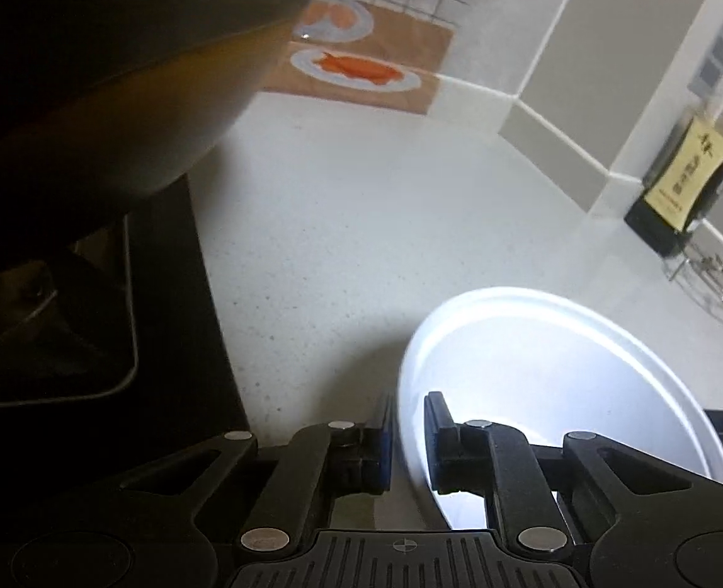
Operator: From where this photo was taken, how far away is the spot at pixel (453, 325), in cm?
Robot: about 17.1 cm
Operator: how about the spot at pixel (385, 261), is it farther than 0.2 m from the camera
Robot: yes
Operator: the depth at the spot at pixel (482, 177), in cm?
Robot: about 47.7 cm
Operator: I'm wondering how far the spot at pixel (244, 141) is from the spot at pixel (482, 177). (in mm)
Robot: about 250 mm
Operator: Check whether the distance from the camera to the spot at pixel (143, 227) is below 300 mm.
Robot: yes
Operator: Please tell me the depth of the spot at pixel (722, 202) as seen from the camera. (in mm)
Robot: about 518 mm
